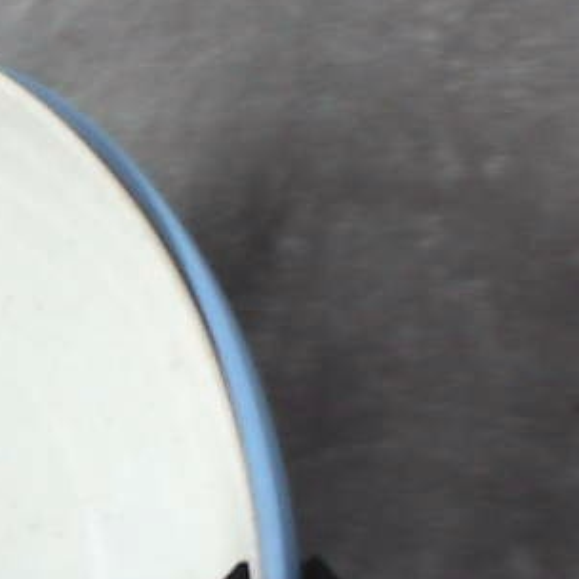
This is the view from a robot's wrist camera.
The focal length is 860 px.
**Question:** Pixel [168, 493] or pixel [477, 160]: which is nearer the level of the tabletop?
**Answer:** Pixel [477, 160]

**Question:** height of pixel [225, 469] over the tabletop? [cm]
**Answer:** 11.3 centimeters

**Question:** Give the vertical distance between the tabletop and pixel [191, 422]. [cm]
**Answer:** 11.5 centimeters

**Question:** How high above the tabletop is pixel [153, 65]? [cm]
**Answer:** 0.0 centimeters

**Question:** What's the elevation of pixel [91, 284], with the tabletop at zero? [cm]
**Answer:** 12.3 centimeters

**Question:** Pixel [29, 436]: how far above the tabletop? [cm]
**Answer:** 11.4 centimeters

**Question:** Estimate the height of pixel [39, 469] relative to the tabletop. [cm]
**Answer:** 11.2 centimeters

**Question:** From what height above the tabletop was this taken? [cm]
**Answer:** 22.7 centimeters

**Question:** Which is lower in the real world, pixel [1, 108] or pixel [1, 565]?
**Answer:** Pixel [1, 565]

